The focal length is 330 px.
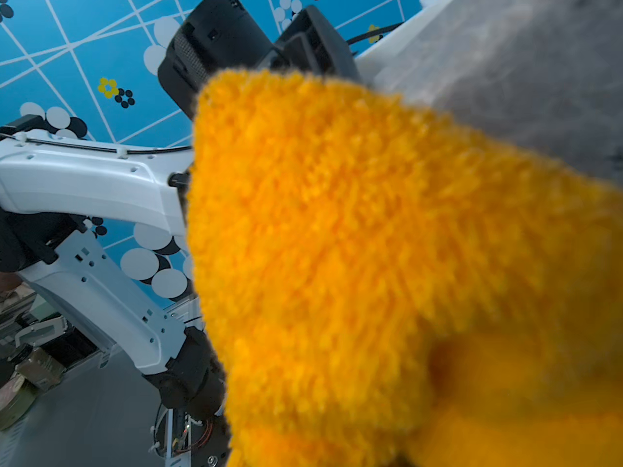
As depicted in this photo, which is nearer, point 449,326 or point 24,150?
point 449,326

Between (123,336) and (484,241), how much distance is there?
43.2 cm

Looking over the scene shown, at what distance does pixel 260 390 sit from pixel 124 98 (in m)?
0.687

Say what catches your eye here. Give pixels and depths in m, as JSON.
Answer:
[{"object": "cloth", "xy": [371, 273], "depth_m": 0.047}, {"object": "case", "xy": [601, 69], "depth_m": 0.050}]

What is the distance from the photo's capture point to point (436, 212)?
47mm

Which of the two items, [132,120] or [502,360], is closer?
[502,360]

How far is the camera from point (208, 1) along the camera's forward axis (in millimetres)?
187

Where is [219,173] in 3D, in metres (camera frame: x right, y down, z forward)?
(-0.015, -0.009, 0.053)

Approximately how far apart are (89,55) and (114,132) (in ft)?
0.406

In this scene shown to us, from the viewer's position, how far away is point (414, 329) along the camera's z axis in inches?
1.89

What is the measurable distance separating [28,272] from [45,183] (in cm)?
10.3

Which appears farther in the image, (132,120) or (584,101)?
(132,120)

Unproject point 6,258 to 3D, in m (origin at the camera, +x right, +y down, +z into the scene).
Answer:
(-0.277, 0.021, 0.288)

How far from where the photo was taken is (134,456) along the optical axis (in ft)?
1.704

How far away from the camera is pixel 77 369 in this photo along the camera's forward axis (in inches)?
28.83

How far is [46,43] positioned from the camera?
52.7 centimetres

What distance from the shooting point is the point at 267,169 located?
0.050 metres

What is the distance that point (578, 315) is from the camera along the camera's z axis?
4.7cm
